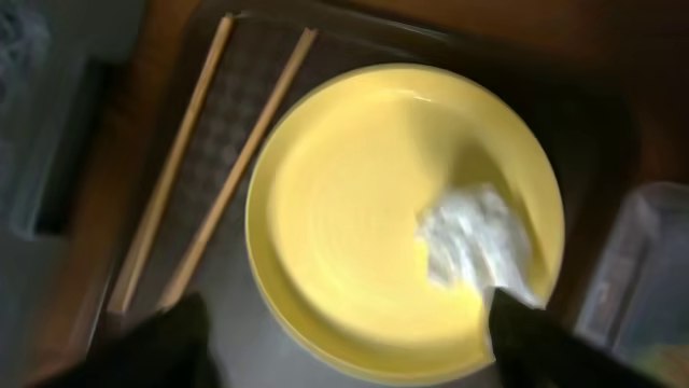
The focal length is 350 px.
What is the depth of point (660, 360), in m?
0.188
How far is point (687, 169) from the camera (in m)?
0.188
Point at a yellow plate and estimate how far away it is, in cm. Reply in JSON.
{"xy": [401, 133], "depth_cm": 22.3}
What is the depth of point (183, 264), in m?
0.259
